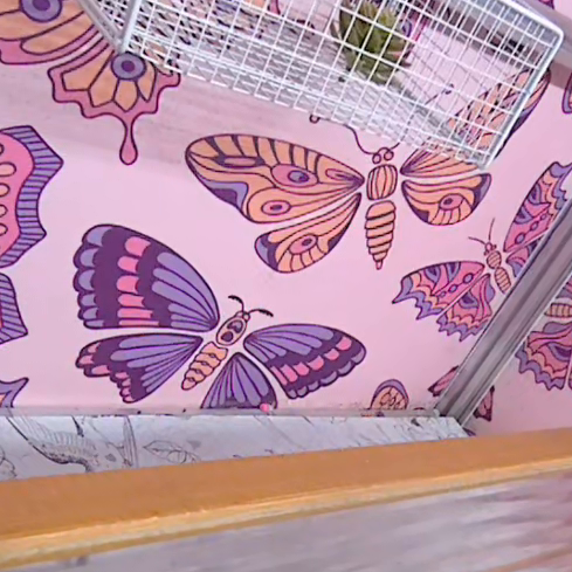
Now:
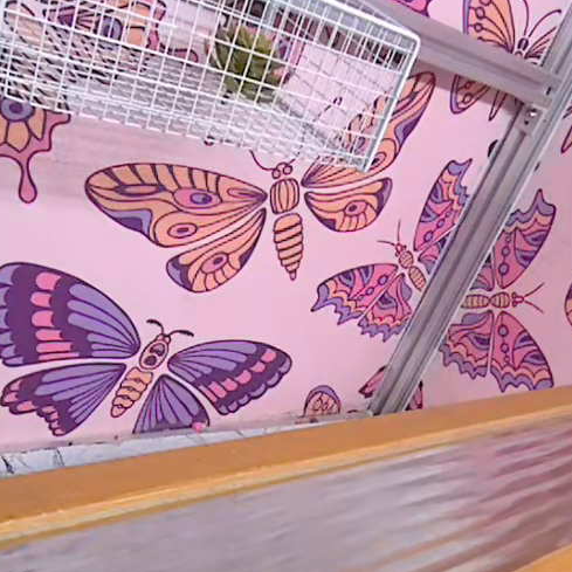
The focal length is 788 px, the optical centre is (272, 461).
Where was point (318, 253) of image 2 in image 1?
[407, 244]
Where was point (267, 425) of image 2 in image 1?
[336, 415]
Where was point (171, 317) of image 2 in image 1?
[253, 295]
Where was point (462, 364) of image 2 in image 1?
[539, 373]
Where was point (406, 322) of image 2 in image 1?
[485, 324]
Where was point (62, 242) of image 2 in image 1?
[155, 208]
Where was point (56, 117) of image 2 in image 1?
[166, 79]
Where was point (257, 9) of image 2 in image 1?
out of view
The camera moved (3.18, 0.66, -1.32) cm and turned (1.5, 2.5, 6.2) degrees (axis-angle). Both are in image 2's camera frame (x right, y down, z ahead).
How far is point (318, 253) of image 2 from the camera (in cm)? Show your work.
Same point in image 1: (407, 244)
Lens distortion: small, but non-square pixels can throw off triangulation
Depth by eye ≈ 79.8 cm
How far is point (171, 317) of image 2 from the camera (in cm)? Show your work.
Same point in image 1: (253, 295)
Lens distortion: small, but non-square pixels can throw off triangulation
Depth by eye ≈ 74.3 cm
